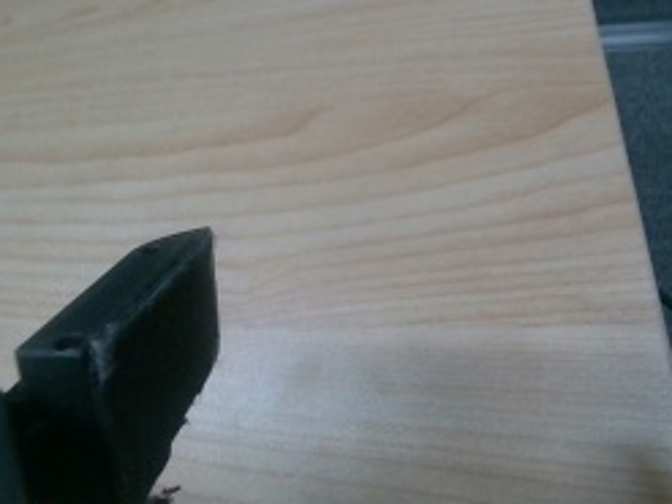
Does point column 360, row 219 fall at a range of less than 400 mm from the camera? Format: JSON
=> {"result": true}
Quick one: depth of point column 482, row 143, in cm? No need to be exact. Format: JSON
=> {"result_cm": 18}
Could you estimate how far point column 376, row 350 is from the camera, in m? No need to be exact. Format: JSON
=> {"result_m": 0.14}
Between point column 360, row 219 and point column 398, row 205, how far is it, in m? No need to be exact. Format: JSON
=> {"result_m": 0.01}
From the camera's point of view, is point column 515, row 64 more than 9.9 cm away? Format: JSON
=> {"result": true}
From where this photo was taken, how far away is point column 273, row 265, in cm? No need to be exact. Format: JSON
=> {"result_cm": 16}
